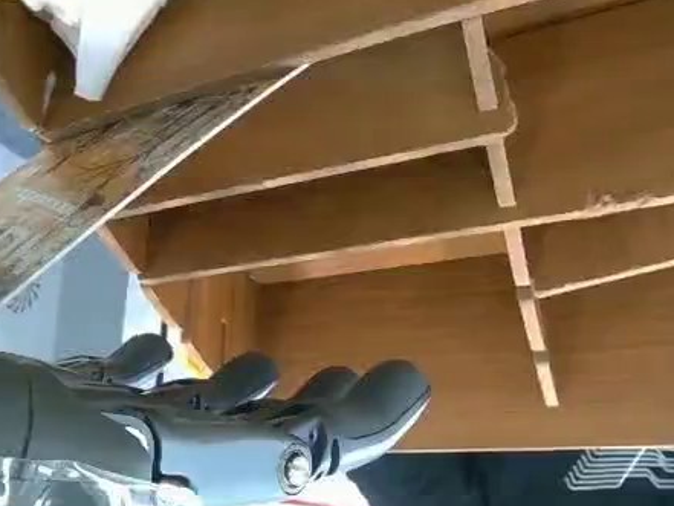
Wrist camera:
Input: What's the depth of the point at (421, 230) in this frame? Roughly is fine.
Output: In this image, the depth of the point at (421, 230) is roughly 0.16 meters.
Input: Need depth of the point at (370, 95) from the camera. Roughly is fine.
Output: Along the camera's viewing axis, the point at (370, 95) is 0.15 meters out.
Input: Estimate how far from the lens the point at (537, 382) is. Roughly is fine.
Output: From the lens, the point at (537, 382) is about 0.21 meters away.
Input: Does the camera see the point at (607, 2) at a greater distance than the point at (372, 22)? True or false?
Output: True.
